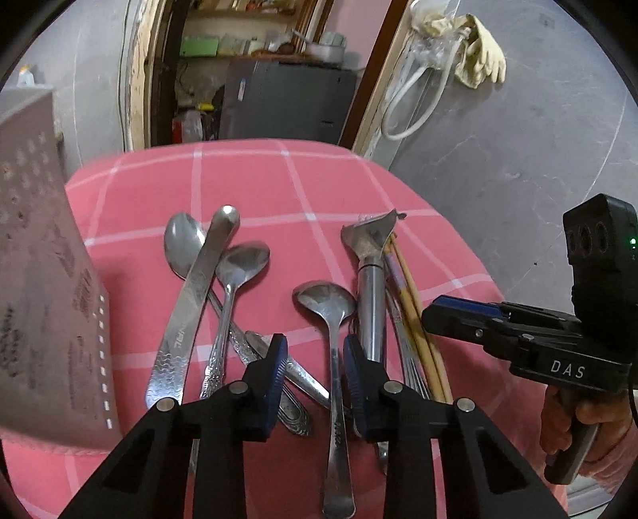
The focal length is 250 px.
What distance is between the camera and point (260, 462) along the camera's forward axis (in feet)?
0.31

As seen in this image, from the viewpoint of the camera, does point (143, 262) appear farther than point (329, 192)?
No

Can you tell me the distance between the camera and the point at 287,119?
90.1 centimetres

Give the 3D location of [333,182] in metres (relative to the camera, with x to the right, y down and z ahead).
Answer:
(0.020, -0.106, 0.259)

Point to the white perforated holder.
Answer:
(44,288)

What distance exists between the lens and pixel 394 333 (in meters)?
0.16

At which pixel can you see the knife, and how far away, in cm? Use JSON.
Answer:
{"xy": [195, 304], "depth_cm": 14.0}

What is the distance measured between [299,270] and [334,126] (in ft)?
3.65

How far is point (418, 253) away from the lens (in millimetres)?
221

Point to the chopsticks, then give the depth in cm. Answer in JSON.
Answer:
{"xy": [415, 319], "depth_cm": 15.7}

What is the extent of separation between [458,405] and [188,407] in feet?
0.30

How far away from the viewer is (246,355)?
0.428 ft

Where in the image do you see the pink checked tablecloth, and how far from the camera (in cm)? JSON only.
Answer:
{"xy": [247, 180], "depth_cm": 22.6}

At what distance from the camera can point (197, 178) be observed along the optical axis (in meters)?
0.21

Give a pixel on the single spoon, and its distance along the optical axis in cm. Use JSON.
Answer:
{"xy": [331, 319], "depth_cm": 14.6}

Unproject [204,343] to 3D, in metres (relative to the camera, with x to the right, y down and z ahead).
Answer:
(-0.064, 0.038, 0.129)

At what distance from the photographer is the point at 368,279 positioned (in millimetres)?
159

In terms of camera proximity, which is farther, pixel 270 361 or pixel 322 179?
pixel 322 179

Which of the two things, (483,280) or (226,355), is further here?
(483,280)

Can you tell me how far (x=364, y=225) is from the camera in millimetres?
205

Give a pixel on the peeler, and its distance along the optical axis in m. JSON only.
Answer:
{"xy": [371, 296], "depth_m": 0.151}

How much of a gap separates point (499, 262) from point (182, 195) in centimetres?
69.6

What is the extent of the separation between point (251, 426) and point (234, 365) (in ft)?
0.22
